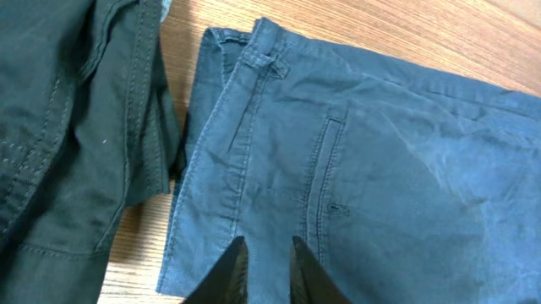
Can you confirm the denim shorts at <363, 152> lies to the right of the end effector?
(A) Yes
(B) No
(A) Yes
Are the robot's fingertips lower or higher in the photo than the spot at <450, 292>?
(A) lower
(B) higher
(B) higher
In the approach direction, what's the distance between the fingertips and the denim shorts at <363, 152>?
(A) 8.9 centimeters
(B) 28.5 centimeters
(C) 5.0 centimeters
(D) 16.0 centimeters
(D) 16.0 centimeters
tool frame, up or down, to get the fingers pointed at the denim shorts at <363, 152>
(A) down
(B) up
(A) down
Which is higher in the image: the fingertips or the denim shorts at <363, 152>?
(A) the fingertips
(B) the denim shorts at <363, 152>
(B) the denim shorts at <363, 152>
